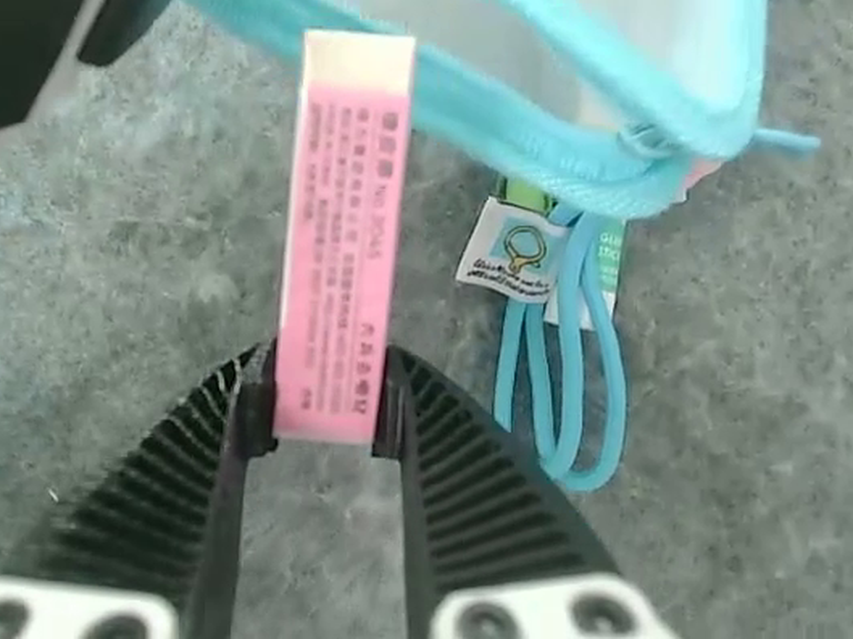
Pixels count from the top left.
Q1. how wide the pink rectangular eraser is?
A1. 18 mm wide.

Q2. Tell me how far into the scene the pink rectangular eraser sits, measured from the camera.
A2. The pink rectangular eraser sits about 117 mm away.

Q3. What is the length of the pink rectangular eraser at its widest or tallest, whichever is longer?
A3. Estimated 68 mm.

